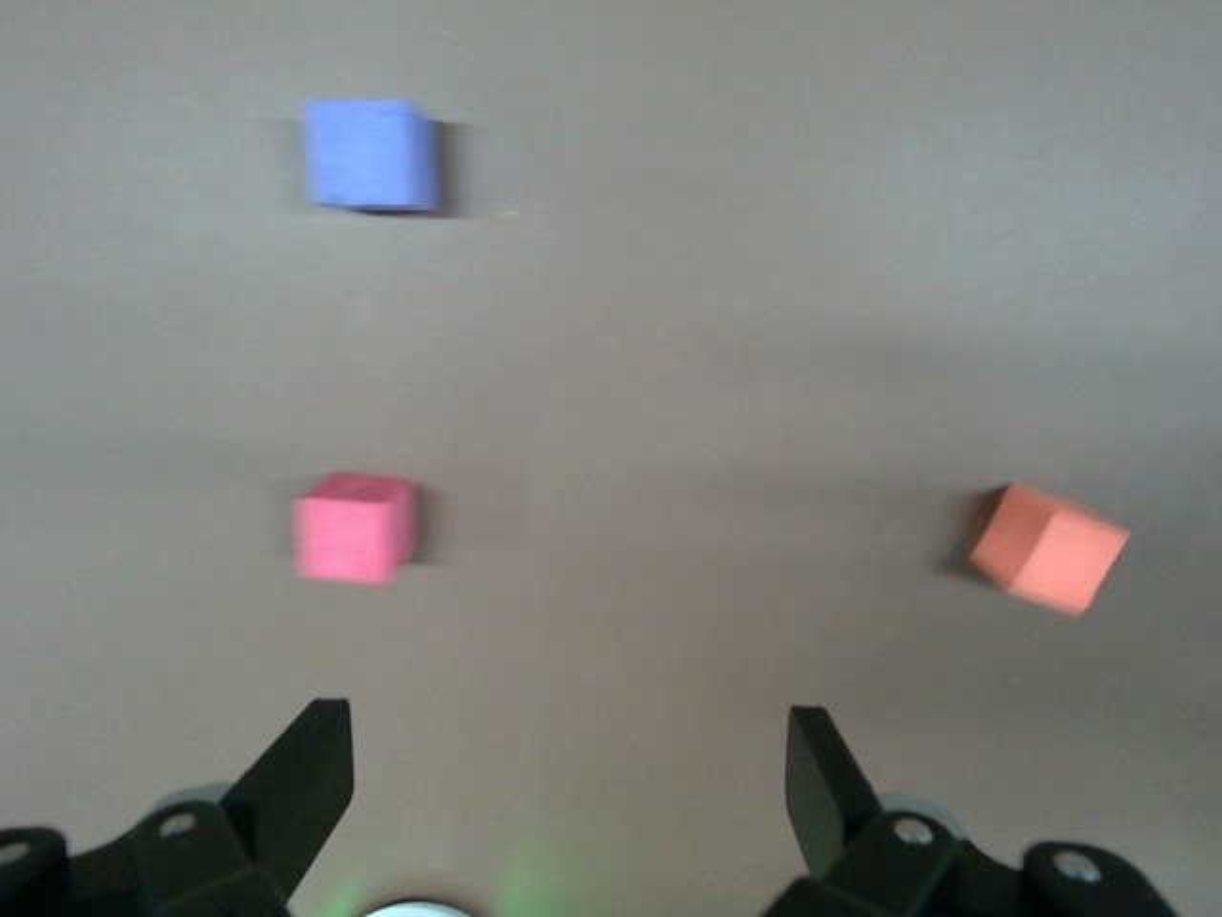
[INFO] gripper opening for the pinkish-red cube at x=354, y=516: 8.5 cm
[INFO] distance from camera to the purple-blue cube at x=371, y=148: 43.8 cm
[INFO] the purple-blue cube at x=371, y=148 grasp width: 8.1 cm
[INFO] the pinkish-red cube at x=354, y=516–the purple-blue cube at x=371, y=148 distance: 23.5 cm
